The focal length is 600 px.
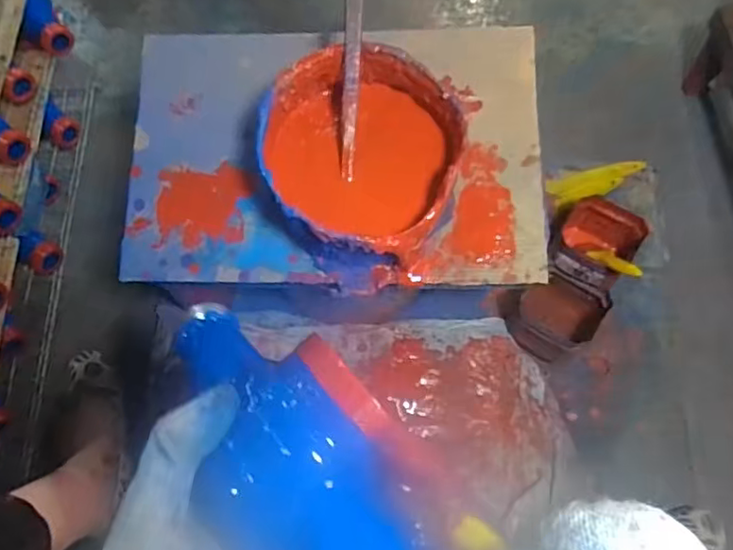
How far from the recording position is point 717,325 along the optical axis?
0.773 m

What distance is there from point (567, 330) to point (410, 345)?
0.600 feet

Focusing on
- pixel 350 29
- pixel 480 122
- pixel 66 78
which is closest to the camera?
pixel 350 29

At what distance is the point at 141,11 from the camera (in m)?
0.943

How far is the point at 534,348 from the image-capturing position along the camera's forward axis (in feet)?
2.356

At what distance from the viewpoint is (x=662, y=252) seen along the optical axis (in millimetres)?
778

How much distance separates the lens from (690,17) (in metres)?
0.930

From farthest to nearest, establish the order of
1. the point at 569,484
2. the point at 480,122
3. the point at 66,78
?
the point at 66,78 > the point at 569,484 > the point at 480,122

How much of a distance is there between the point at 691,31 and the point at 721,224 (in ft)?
1.066

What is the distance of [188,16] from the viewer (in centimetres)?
95.8

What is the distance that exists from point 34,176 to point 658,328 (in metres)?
0.786

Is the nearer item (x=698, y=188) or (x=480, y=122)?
(x=480, y=122)

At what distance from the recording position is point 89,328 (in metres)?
0.758

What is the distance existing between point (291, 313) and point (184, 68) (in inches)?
12.55

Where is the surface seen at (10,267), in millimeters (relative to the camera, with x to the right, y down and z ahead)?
(-413, -8, 692)

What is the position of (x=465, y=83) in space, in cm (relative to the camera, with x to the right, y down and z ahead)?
(9.2, -17.8, 56.4)

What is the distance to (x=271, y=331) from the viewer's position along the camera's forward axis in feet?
2.435

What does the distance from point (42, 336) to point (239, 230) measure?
382 millimetres

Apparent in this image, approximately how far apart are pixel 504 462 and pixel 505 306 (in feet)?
0.592

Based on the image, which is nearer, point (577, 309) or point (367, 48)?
point (367, 48)

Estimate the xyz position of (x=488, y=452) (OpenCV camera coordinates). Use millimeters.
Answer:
(137, 199, 682)

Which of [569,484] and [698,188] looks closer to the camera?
[569,484]

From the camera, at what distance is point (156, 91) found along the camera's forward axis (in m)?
0.562
